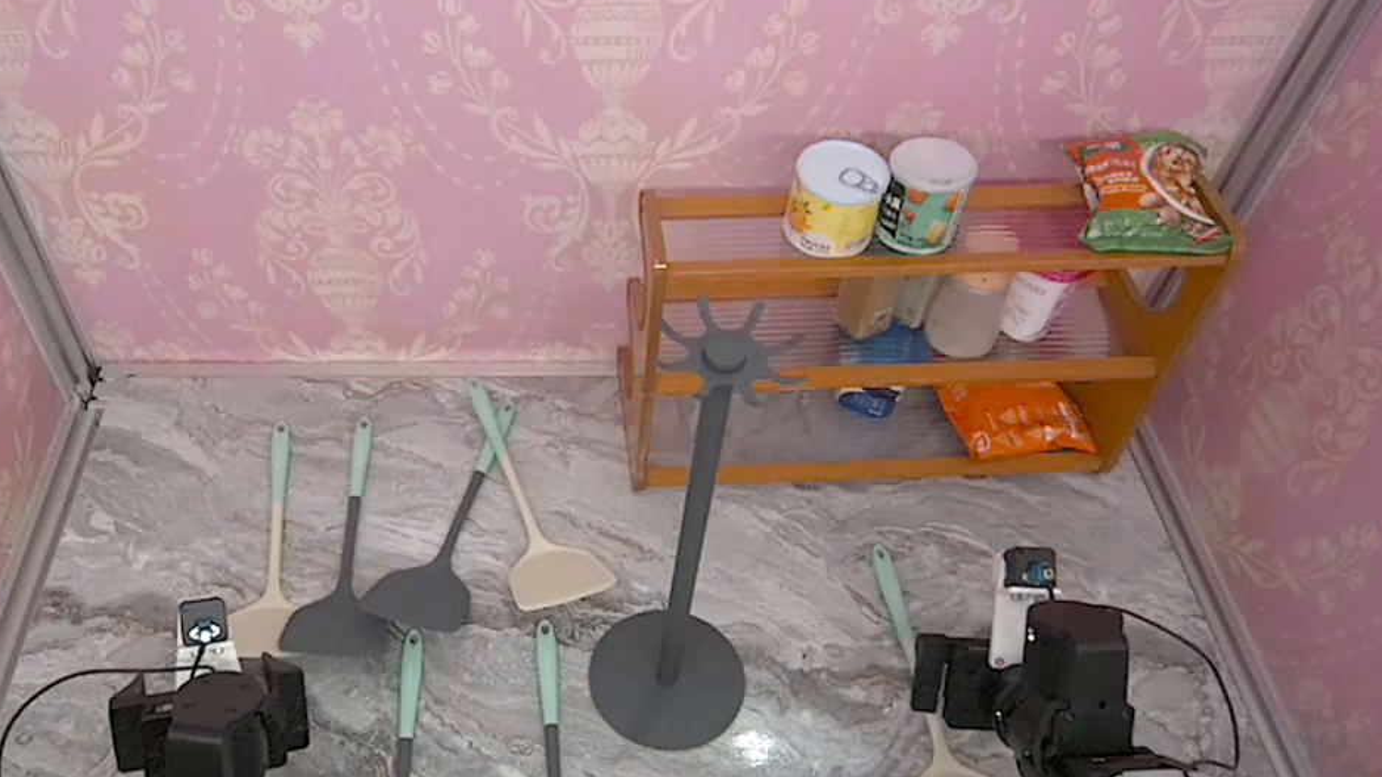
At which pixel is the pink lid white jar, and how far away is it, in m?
(966, 312), 1.007 m
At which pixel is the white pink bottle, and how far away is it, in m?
(1035, 294), 0.985 m
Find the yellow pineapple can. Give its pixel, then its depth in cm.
(833, 209), 87.6 cm
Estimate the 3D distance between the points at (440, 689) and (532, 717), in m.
0.09
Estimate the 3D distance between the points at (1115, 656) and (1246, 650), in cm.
47.6
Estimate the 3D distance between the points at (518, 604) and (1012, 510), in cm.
51.5
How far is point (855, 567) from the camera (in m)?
1.06
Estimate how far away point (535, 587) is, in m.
1.02
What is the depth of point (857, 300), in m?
1.02
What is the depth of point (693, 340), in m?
0.69
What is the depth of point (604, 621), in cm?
102.6
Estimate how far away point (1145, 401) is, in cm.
103.0
